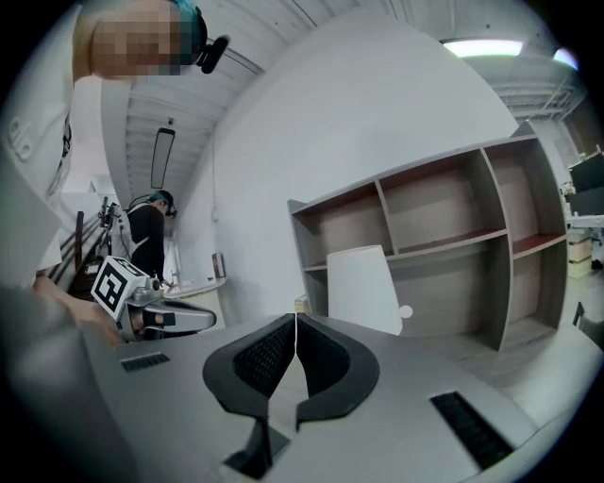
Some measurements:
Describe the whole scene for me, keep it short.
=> A fisheye view from a gripper with black jaws shows a white-walled room with a wood-look shelving unit on the right. A person with a blurred face leans in at the upper left, and another person in dark clothing stands further back. A white panel-like object sits in front of the shelves, and lights hang from the ceiling.
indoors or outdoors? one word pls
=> Indoors
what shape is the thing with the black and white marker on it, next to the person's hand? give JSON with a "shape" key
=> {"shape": "cube"}
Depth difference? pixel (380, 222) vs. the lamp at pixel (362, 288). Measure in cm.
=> In this image, pixel (380, 222) is behind the lamp at pixel (362, 288) by roughly 24.1 cm.
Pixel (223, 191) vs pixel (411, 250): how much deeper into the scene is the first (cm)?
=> The front-to-back separation from pixel (411, 250) back to pixel (223, 191) is 83.8 cm.
